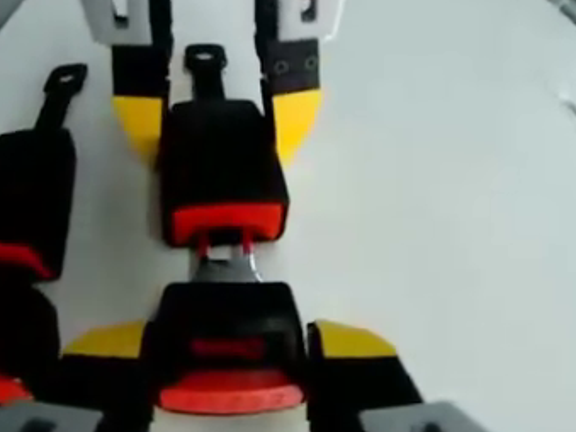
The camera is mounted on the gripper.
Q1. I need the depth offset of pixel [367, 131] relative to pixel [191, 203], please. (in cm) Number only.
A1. 8.4

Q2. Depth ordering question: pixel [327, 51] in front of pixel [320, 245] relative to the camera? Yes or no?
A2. no

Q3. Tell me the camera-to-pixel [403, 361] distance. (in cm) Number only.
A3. 14.3

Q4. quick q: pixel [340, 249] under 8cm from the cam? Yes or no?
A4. no

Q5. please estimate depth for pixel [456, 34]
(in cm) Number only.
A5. 34.1

